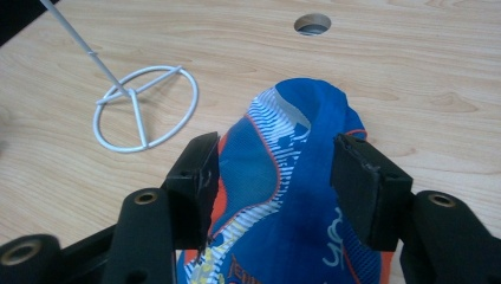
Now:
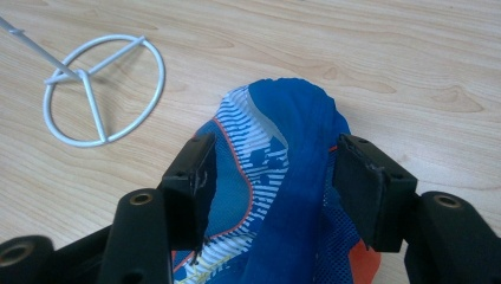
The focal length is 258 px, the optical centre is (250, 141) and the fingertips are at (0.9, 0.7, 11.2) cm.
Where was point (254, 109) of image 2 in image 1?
[281, 101]
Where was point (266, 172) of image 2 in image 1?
[291, 154]
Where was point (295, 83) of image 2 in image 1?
[315, 81]
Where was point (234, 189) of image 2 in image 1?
[263, 172]
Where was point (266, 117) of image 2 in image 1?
[292, 106]
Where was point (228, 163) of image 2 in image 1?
[259, 149]
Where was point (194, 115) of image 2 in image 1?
[223, 124]
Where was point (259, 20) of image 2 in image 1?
[277, 51]
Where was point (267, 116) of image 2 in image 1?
[293, 105]
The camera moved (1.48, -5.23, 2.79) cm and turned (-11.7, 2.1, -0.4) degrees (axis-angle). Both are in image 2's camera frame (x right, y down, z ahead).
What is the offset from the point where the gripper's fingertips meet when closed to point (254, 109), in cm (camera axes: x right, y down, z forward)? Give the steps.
In image 1: (281, 101)
Lens distortion: small
With the camera's turn undone = (281, 101) rotated by (11.7, -2.1, 0.4) degrees = (273, 45)
Shift in y = 45 - 109 = -64 px
Pixels from centre = 45 - 141 = -96 px
Depth = (focal length · move down - pixels from centre · move ahead) / shift = (258 · (-5.23) - (-96) · 2.79) / (-64) = (-1349.34 - (-267.84)) / (-64) = -1081.5 / (-64) = 16.9 cm
Right of the camera = (x - centre x) · depth / focal length = (254 - 250) · 16.9 / 258 = 0.3 cm
Down from the camera = (y - centre y) · depth / focal length = (109 - 141) · 16.9 / 258 = -2.1 cm
Offset = (right, down, depth) - fingertips = (0.3, -2.1, 16.9) - (0.9, 0.7, 11.2) = (-0.6, -2.8, 5.7) cm
Would closing now pinch that exact spot? no
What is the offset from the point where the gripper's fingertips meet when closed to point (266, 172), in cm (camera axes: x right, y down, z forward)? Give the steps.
In image 1: (291, 154)
Lens distortion: small
With the camera's turn undone = (291, 154) rotated by (11.7, -2.1, 0.4) degrees = (282, 101)
Shift in y = 101 - 172 = -71 px
Pixels from centre = 101 - 141 = -40 px
Depth = (focal length · move down - pixels from centre · move ahead) / shift = (258 · (-5.23) - (-40) · 2.79) / (-71) = (-1349.34 - (-111.6)) / (-71) = -1237.74 / (-71) = 17.4 cm
Right of the camera = (x - centre x) · depth / focal length = (266 - 250) · 17.4 / 258 = 1.1 cm
Down from the camera = (y - centre y) · depth / focal length = (172 - 141) · 17.4 / 258 = 2.1 cm
Offset = (right, down, depth) - fingertips = (1.1, 2.1, 17.4) - (0.9, 0.7, 11.2) = (0.2, 1.4, 6.2) cm
Would closing now pinch that exact spot? no
